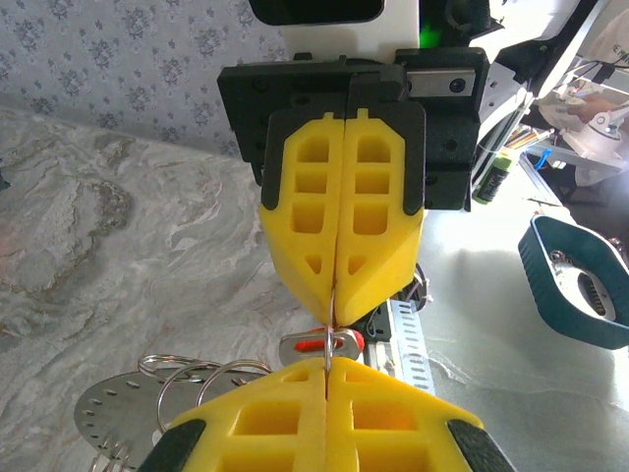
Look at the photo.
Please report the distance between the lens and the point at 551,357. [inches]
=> 21.4 inches
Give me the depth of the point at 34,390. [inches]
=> 13.7 inches
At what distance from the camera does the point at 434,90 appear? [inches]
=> 5.8 inches
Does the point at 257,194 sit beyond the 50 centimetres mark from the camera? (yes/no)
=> yes
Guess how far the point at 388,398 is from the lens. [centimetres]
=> 7.1 centimetres
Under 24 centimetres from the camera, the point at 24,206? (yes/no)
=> no
